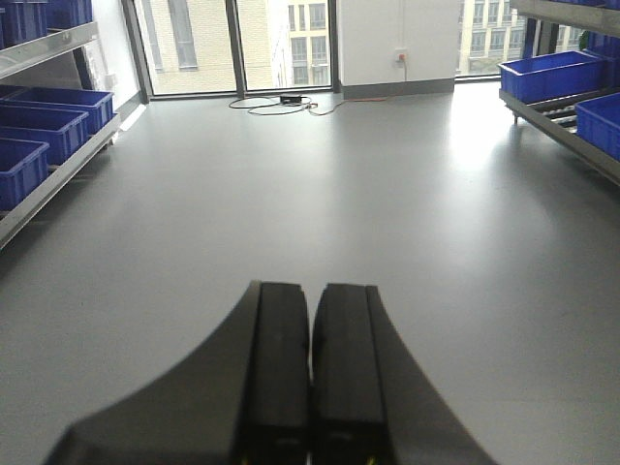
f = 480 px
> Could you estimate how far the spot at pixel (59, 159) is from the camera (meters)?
2.26 meters
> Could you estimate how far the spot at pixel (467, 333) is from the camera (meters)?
1.39 meters
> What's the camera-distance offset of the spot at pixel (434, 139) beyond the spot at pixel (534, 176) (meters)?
0.58 meters
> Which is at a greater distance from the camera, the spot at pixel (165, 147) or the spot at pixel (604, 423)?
the spot at pixel (165, 147)
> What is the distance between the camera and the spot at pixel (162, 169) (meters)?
2.76 meters
